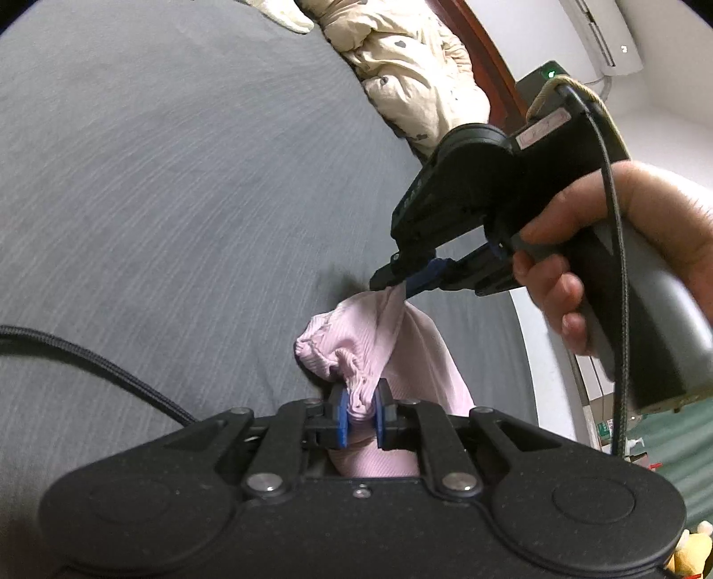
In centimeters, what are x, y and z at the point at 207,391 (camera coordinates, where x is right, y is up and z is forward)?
(-5.7, -3.1, 11.0)

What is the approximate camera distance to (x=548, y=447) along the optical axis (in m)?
0.070

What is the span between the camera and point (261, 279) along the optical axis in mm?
157

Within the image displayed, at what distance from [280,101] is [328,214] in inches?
4.72

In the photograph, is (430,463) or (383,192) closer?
(430,463)

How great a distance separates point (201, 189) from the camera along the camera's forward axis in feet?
0.458

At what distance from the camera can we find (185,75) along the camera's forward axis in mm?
147

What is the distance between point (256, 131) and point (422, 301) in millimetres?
230

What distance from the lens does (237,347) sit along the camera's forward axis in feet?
0.426

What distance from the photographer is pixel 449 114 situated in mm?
570

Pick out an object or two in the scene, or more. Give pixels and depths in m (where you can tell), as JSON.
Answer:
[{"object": "pink ribbed garment", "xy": [383, 343]}, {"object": "cream quilt", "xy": [410, 67], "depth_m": 0.505}, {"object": "grey bed sheet", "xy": [178, 200], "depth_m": 0.125}, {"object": "black cable", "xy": [89, 361]}, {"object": "wooden headboard", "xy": [481, 53], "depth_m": 1.314}]

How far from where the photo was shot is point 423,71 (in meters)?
0.509

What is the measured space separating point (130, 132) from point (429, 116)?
0.582 meters

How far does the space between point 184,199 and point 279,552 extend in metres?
0.141

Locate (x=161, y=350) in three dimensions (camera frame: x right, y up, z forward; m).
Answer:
(-0.070, -0.015, 0.099)

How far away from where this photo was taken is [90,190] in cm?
8.7

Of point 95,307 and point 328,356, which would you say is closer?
point 95,307

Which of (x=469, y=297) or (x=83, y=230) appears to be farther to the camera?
(x=469, y=297)
